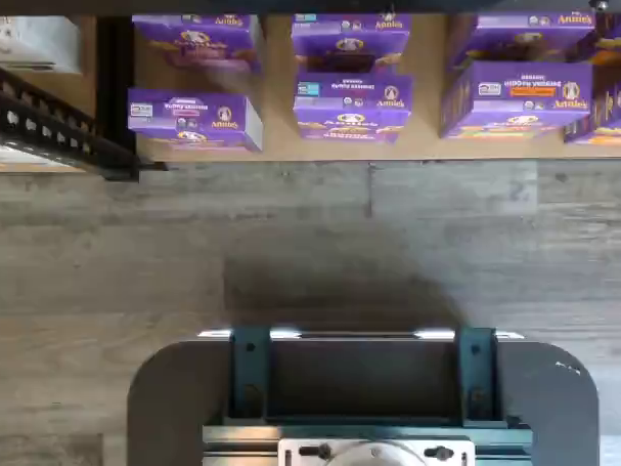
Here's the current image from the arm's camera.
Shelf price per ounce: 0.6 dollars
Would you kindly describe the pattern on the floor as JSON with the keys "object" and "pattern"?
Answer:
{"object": "floor", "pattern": "wood grain planks"}
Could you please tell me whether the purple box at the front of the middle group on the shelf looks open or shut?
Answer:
The purple box looks shut.
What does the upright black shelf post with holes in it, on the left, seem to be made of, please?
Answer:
It seems to be made of black metal.
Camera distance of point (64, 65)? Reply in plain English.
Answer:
About 0.906 m.
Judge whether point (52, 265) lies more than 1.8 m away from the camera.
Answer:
No.
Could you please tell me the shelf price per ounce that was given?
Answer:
The shelf price given is 0.6 dollars per ounce.
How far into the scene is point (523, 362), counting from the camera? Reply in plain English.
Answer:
Somewhere near 0.663 m.
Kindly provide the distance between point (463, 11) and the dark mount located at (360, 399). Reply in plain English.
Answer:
0.445 m
